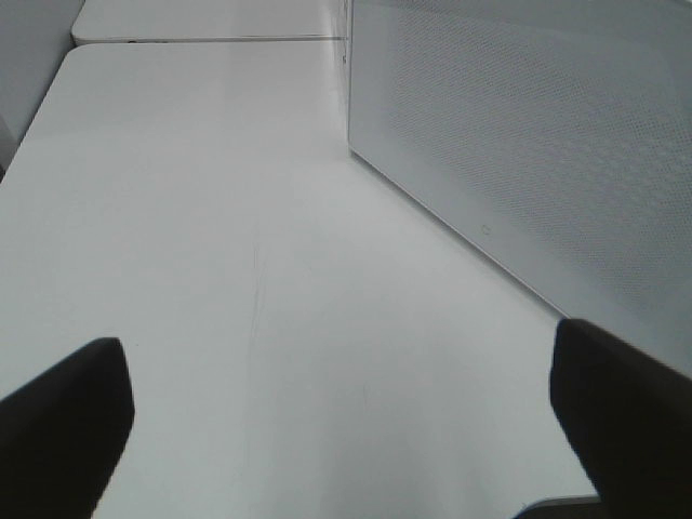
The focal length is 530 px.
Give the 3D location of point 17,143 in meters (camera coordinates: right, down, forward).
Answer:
(-0.336, -0.096, 0.555)

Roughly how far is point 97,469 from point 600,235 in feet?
1.070

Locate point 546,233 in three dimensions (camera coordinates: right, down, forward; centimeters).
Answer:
(14.5, -0.2, 38.4)

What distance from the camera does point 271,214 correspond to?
0.488 meters

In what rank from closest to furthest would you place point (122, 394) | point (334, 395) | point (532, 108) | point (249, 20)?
1. point (122, 394)
2. point (532, 108)
3. point (334, 395)
4. point (249, 20)

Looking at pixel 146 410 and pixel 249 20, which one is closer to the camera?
pixel 146 410

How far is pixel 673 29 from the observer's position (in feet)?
0.844

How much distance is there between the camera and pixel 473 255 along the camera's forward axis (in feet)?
1.492

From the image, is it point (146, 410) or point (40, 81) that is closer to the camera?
point (146, 410)

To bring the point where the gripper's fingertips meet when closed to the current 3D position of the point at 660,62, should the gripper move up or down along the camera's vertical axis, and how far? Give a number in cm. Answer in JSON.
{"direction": "up", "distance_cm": 11.9}

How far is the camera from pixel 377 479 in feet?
1.109

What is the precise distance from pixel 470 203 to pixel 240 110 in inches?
11.38

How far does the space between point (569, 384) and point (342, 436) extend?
0.266 m

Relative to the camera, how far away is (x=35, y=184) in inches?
20.29

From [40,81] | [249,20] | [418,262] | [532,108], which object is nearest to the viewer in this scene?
[532,108]

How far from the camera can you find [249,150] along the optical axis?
546 millimetres

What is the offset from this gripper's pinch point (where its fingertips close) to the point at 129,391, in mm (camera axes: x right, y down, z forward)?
(-49, 4, 1)

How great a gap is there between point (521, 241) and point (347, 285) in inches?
5.53

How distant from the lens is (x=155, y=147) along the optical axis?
55.0 centimetres

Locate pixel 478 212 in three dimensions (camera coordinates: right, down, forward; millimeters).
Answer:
(109, -19, 433)

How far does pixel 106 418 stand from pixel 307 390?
0.279 m

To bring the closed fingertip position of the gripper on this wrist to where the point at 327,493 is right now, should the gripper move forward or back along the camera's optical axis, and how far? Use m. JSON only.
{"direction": "forward", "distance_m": 0.212}

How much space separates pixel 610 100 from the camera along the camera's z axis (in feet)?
0.983

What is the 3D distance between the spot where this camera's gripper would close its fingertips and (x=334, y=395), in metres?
0.266

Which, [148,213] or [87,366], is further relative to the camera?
[148,213]

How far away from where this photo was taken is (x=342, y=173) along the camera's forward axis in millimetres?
522

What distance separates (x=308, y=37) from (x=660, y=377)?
666mm
